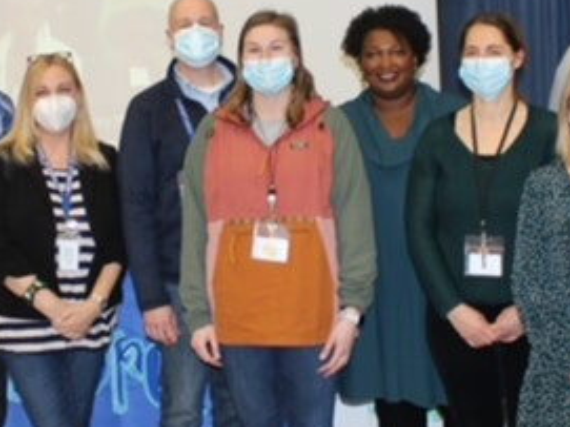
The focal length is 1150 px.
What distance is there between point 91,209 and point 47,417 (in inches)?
20.0

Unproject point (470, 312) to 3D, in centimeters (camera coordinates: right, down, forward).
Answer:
(40, 21, 251)

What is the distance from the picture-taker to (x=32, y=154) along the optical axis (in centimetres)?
274

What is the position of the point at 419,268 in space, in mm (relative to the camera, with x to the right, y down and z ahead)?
(300, 122, 2589)

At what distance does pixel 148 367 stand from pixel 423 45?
1.36 metres

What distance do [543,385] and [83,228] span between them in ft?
3.71

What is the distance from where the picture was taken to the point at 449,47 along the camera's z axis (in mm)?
4190

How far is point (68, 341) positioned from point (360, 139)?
0.86 meters

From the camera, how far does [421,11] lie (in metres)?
4.39

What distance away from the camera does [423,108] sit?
9.23ft

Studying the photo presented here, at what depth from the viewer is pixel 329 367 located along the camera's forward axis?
2565mm

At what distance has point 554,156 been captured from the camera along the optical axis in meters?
2.51

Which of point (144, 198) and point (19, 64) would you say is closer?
point (144, 198)

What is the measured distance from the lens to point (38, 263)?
2.73 metres

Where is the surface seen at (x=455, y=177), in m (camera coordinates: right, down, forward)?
(0.38, -0.08, 2.55)

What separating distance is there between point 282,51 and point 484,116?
481 millimetres

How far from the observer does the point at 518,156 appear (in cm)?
253

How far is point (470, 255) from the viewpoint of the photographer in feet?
8.33

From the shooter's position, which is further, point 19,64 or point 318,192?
point 19,64

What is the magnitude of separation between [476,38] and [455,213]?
0.39 meters

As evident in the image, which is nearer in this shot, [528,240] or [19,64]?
[528,240]
